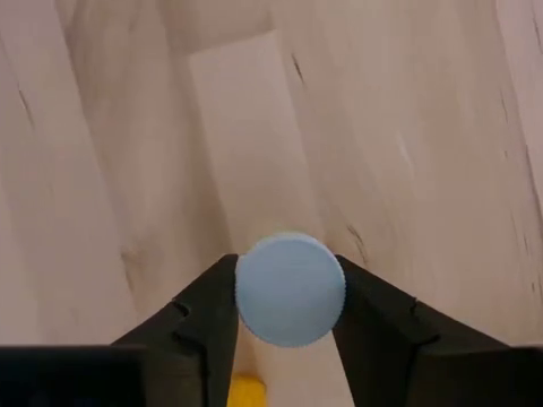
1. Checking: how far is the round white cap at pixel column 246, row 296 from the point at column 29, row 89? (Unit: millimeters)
145mm
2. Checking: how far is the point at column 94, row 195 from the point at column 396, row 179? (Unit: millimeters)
133mm
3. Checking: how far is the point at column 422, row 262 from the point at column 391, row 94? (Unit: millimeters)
74mm
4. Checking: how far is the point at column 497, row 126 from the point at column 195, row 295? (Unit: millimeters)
150mm
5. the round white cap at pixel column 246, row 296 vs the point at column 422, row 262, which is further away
the point at column 422, row 262
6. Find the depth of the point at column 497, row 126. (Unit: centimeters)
16.0cm
